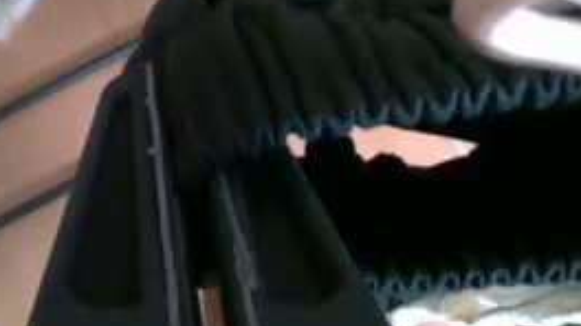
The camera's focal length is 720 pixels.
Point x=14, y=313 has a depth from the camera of 4 feet.
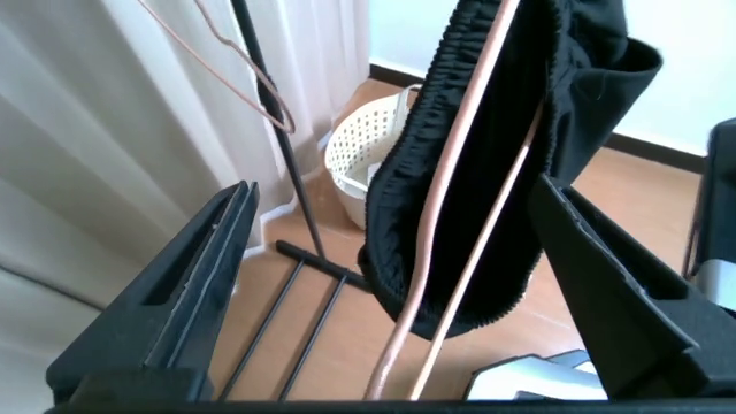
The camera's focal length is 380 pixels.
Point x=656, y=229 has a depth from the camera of 4 feet.
